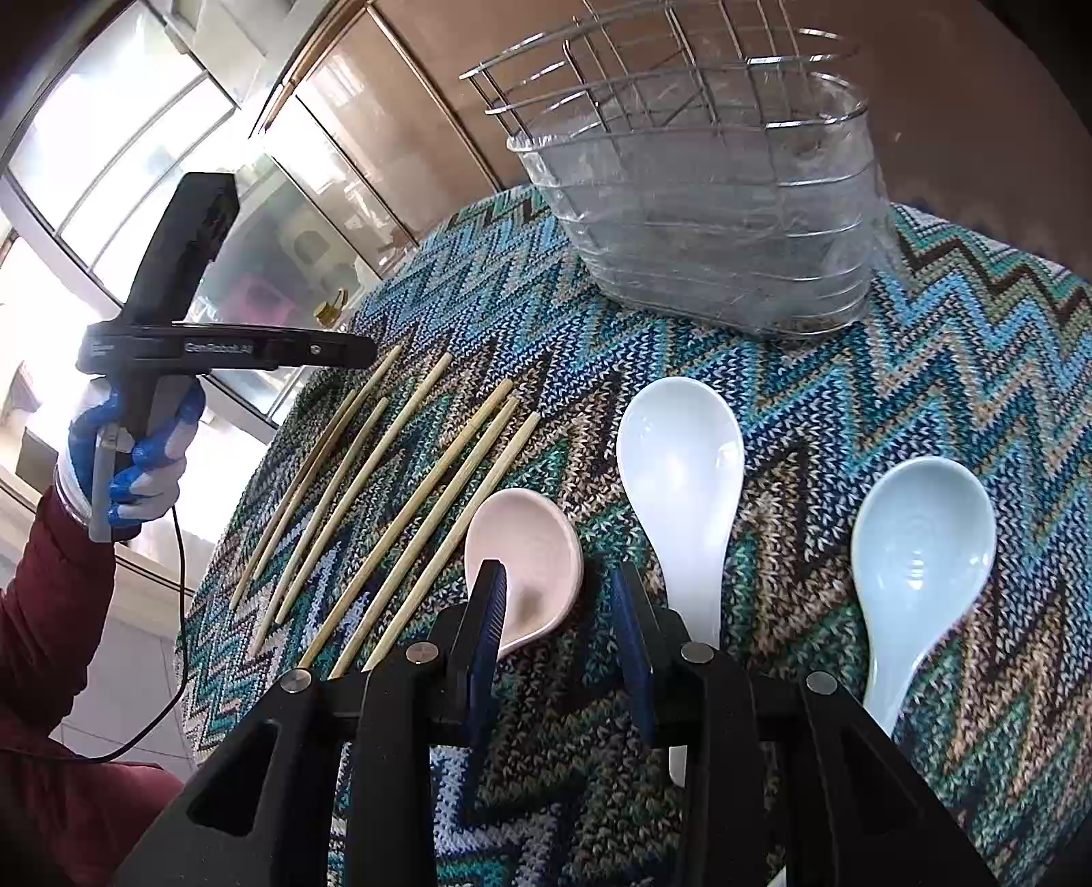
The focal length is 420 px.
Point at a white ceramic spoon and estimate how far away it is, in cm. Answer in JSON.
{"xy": [680, 441], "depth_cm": 13.1}
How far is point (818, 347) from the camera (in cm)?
13.8
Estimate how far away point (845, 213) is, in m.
0.09
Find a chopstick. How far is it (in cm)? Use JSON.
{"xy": [525, 432], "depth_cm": 18.1}
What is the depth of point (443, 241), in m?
0.33
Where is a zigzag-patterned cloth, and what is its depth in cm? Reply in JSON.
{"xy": [513, 823], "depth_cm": 10.5}
